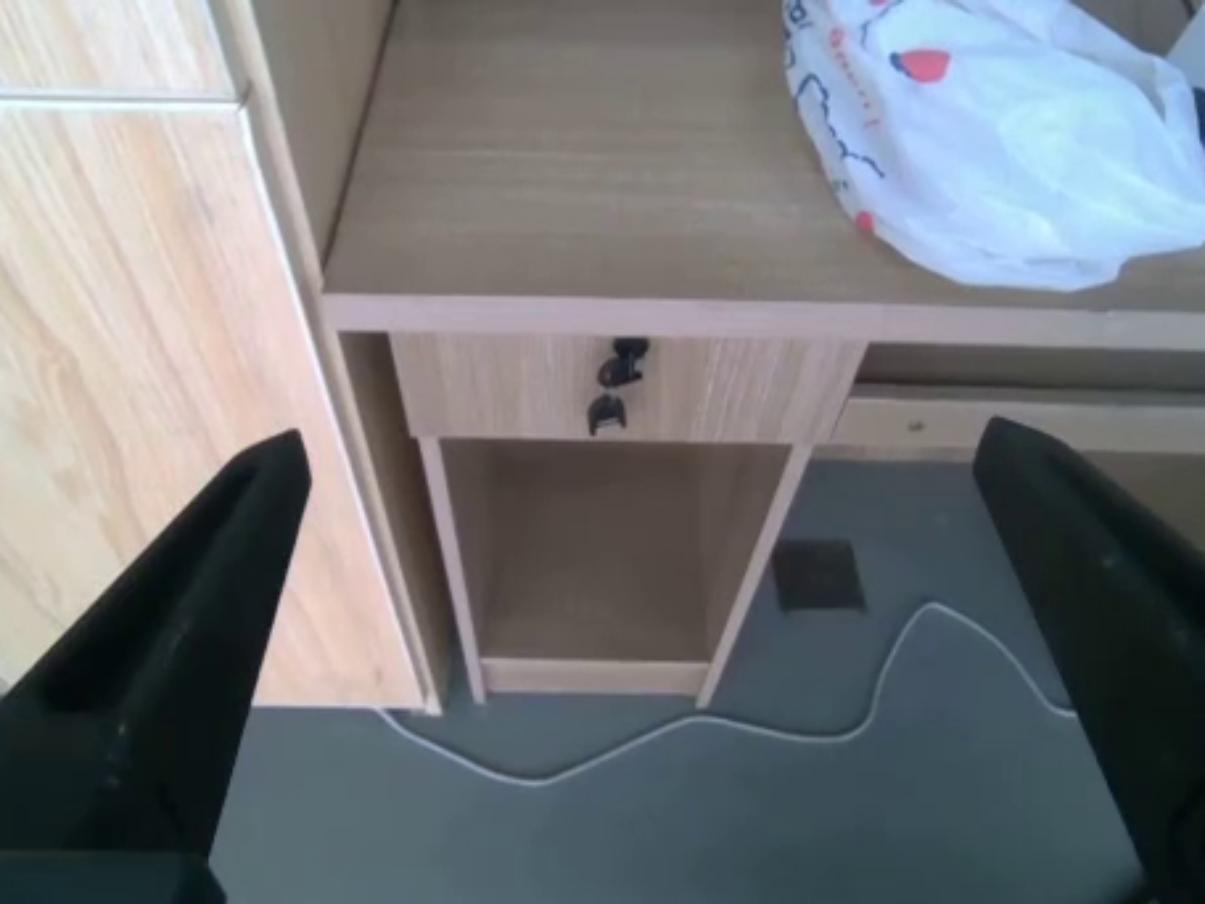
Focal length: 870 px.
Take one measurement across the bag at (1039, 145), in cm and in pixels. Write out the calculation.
True size ≈ 23.1 cm
Endpoints: (817, 145), (1201, 145)
Size in the image = 1201 − 817 = 384 px
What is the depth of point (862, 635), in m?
1.122
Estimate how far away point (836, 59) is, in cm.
48.7
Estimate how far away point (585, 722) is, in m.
1.054
